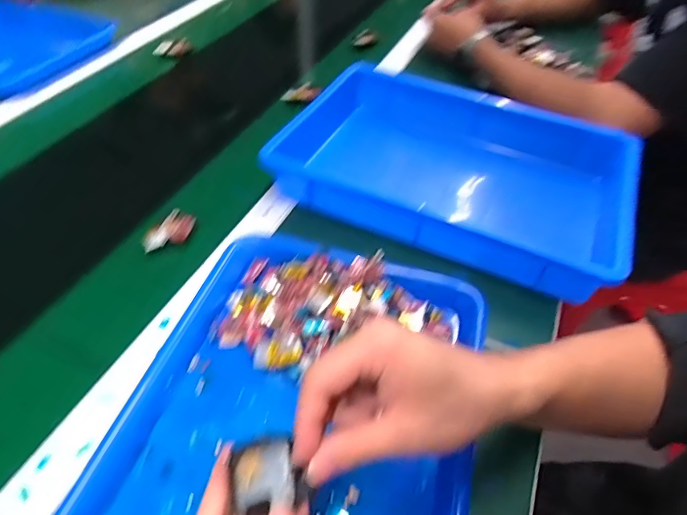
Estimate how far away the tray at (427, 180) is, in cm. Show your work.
Edges: (257, 154), (633, 260)
Real size: about 45.6 cm
Size in pixels = sqrt((633 - 257)^2 + (260 - 154)^2) = 391 px
Focal length: about 460 px
Depth = focal length * real size / size in pixels = 460 * 45.6 / 391 = 53.6 cm
